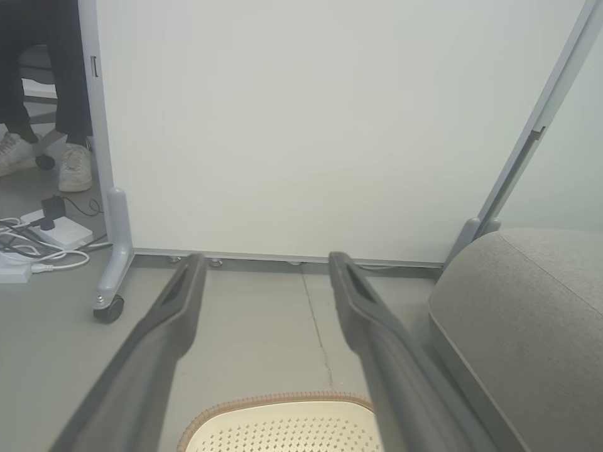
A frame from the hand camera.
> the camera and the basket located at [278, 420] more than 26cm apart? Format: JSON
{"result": true}
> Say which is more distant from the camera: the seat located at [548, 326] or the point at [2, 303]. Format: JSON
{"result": "point at [2, 303]"}
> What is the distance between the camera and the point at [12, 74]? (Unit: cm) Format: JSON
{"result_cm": 90.4}
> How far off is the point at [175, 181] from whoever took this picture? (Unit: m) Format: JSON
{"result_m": 0.646}
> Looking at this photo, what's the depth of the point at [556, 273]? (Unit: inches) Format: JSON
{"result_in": 18.7}
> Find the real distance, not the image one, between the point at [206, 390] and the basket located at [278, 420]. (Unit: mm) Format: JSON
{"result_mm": 198}
